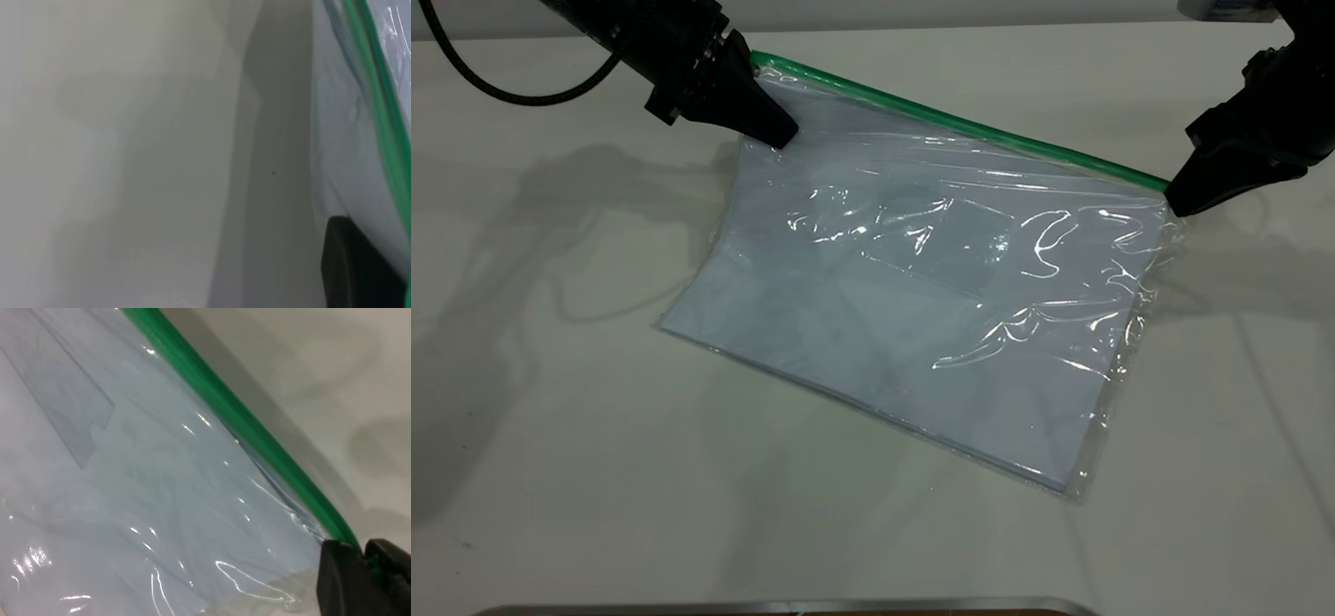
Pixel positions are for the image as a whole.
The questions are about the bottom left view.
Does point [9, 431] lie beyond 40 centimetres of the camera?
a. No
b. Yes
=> a
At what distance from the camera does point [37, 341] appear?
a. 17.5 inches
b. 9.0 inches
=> b
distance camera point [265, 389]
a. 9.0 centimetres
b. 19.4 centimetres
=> b
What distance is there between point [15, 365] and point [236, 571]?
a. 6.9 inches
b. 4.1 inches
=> a
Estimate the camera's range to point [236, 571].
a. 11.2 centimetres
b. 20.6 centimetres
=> b
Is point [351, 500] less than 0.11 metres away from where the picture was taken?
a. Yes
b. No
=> b
